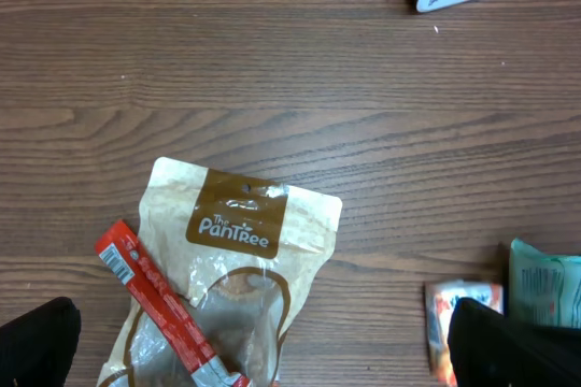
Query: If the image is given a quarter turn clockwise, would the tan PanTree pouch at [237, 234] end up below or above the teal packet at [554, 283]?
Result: above
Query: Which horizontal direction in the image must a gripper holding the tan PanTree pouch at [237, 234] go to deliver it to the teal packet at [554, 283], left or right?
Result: right
